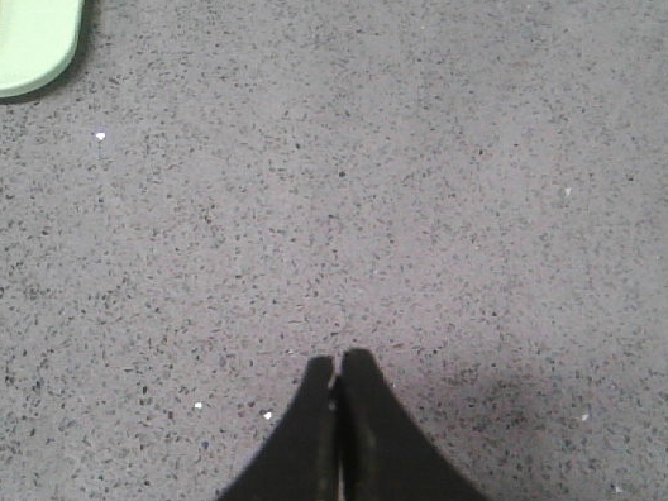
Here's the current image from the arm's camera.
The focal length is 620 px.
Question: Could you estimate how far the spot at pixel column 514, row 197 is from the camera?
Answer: 308 mm

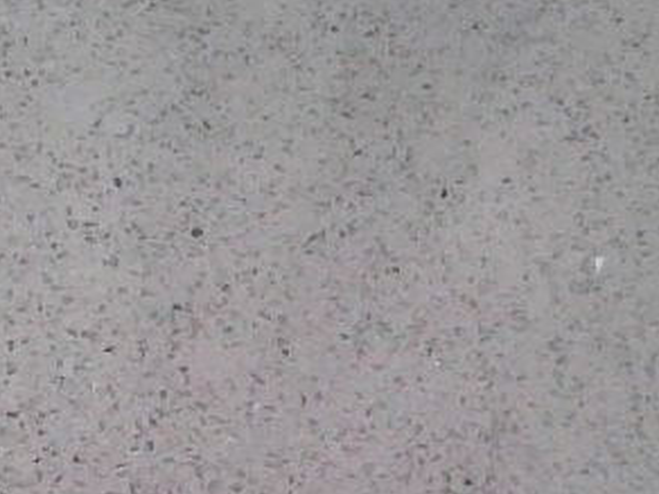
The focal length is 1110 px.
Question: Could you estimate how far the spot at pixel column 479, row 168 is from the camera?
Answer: 336 mm

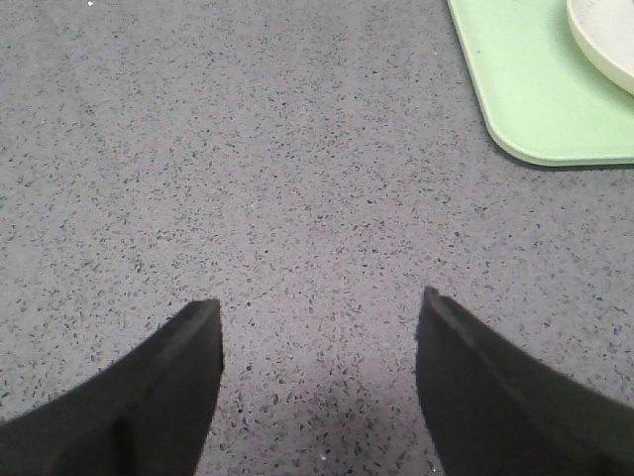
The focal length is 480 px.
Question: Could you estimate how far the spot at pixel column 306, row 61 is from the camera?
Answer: 363 mm

